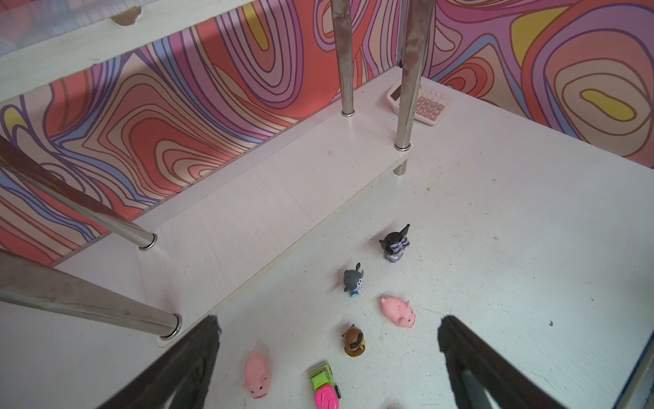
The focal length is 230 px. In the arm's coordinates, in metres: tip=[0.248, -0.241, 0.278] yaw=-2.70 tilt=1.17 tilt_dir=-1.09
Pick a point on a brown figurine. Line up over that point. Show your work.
Brown figurine: at (355, 344)
Spot straight below the gripper: (351, 382)
Offset right in the picture ≈ 0.009 m
Offset up in the picture ≈ 0.032 m
Picture right, in the arm's axes = (cos(yaw), sin(yaw)) = (cos(-2.70), sin(-2.70)) = (-0.904, -0.427)
Picture up, in the arm's axes = (-sin(yaw), cos(yaw)) = (0.427, -0.904)
Move = offset right * picture right + offset up * picture up = 0.009 * (-0.904, -0.427) + 0.032 * (0.427, -0.904) = (0.006, -0.033) m
Goal = tip + move = (0.248, -0.241) + (0.006, -0.033) = (0.254, -0.274) m
Distance to move = sqrt(0.006^2 + (-0.033)^2) = 0.034 m
Lined up to begin with (within 0.02 m)? 0.034 >= 0.02, so no
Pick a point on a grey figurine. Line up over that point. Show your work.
Grey figurine: at (353, 276)
Spot straight below the gripper: (351, 382)
Offset right in the picture ≈ 0.012 m
Offset up in the picture ≈ 0.115 m
Picture right, in the arm's axes = (cos(yaw), sin(yaw)) = (cos(-2.70), sin(-2.70)) = (-0.904, -0.427)
Picture up, in the arm's axes = (-sin(yaw), cos(yaw)) = (0.427, -0.904)
Move = offset right * picture right + offset up * picture up = 0.012 * (-0.904, -0.427) + 0.115 * (0.427, -0.904) = (0.038, -0.109) m
Goal = tip + move = (0.248, -0.241) + (0.038, -0.109) = (0.286, -0.350) m
Distance to move = sqrt(0.038^2 + (-0.109)^2) = 0.115 m
Lined up to begin with (within 0.02 m)? 0.115 >= 0.02, so no
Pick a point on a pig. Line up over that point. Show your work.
Pig: at (398, 310)
Spot straight below the gripper: (351, 382)
Offset right in the picture ≈ 0.072 m
Offset up in the picture ≈ 0.072 m
Picture right, in the arm's axes = (cos(yaw), sin(yaw)) = (cos(-2.70), sin(-2.70)) = (-0.904, -0.427)
Picture up, in the arm's axes = (-sin(yaw), cos(yaw)) = (0.427, -0.904)
Move = offset right * picture right + offset up * picture up = 0.072 * (-0.904, -0.427) + 0.072 * (0.427, -0.904) = (-0.034, -0.096) m
Goal = tip + move = (0.248, -0.241) + (-0.034, -0.096) = (0.214, -0.337) m
Distance to move = sqrt((-0.034)^2 + (-0.096)^2) = 0.102 m
Lined up to begin with (within 0.02 m)? 0.102 >= 0.02, so no
